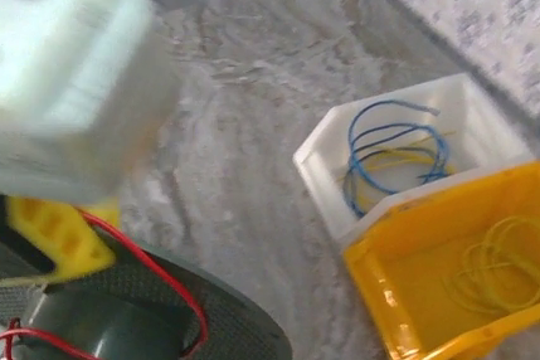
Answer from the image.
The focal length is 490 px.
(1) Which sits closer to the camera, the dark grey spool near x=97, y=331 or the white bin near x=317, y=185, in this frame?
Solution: dark grey spool
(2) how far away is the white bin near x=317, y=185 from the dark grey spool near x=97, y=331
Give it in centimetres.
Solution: 28.7
